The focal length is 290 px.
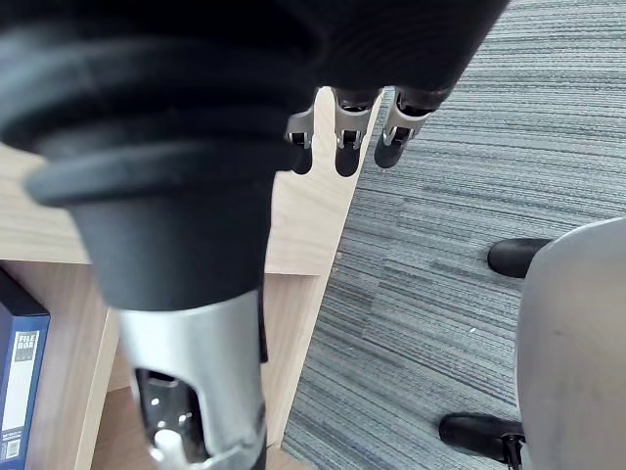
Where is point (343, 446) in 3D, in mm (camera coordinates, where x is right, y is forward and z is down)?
(83, 629, 429)

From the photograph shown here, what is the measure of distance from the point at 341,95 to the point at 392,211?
0.528 metres

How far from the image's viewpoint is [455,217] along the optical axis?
563 millimetres

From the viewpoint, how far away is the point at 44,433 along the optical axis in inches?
13.68

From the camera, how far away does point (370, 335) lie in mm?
626

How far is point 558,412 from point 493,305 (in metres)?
0.437

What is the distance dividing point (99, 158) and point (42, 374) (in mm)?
464

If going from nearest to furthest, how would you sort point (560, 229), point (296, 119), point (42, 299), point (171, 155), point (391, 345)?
point (171, 155)
point (296, 119)
point (42, 299)
point (560, 229)
point (391, 345)

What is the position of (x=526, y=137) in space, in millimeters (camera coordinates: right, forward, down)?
(391, 514, -193)

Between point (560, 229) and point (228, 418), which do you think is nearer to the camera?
point (228, 418)

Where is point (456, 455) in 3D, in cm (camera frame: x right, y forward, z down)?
(27.3, 52.4, 37.8)

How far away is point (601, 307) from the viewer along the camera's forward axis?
121 mm

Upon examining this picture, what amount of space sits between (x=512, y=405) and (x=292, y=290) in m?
0.447

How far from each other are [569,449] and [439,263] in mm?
470

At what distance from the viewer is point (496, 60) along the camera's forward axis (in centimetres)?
54.7

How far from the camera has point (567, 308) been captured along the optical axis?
133 millimetres

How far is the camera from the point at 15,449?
0.351 m

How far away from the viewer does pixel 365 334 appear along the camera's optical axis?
63.2cm

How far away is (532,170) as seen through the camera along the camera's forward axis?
1.658 feet

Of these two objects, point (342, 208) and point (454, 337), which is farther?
point (342, 208)

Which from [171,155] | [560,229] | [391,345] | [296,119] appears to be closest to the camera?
[171,155]

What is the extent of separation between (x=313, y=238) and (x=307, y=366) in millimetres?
326

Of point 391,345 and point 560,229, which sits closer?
point 560,229
